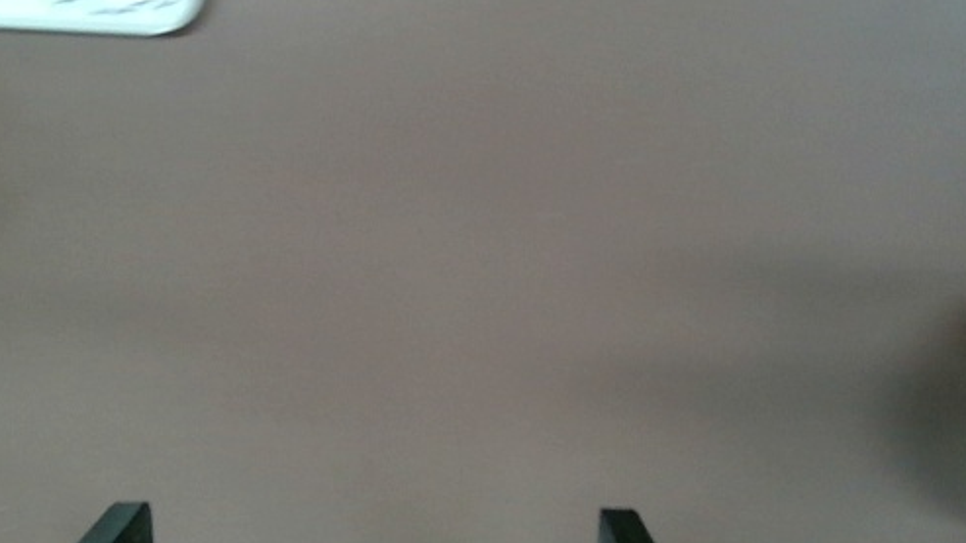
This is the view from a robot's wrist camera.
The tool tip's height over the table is 16.5 inches.
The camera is 22.0 inches above the table.
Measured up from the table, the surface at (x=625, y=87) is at 0.0 inches.
